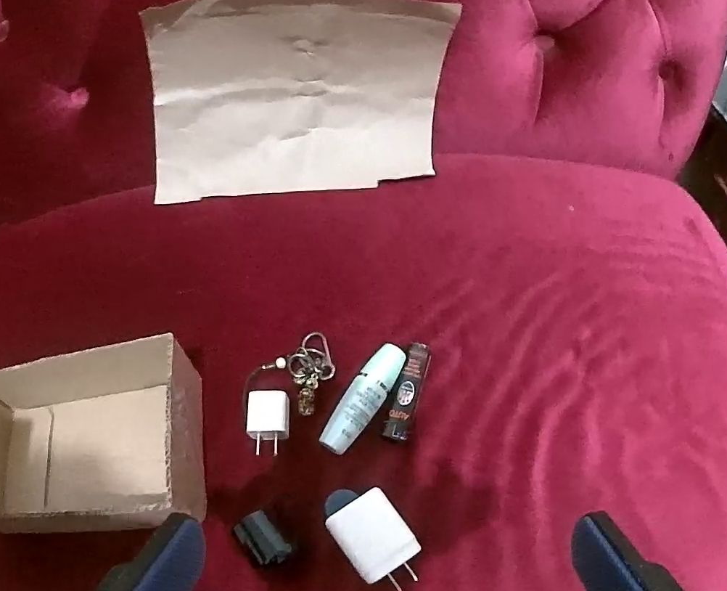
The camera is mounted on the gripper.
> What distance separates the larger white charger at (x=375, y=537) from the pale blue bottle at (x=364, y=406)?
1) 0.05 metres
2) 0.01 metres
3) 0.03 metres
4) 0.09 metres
4
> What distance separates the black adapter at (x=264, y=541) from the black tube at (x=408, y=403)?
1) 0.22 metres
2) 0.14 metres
2
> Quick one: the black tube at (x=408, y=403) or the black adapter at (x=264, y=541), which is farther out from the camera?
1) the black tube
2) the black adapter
1
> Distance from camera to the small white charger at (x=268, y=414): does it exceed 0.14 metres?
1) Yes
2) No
1
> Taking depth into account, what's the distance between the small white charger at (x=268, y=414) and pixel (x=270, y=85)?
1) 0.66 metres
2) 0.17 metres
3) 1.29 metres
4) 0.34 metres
4
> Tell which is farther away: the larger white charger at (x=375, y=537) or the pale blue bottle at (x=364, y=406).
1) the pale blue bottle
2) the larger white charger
1
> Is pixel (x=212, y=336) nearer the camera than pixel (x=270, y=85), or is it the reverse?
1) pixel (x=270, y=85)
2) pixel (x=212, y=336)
2
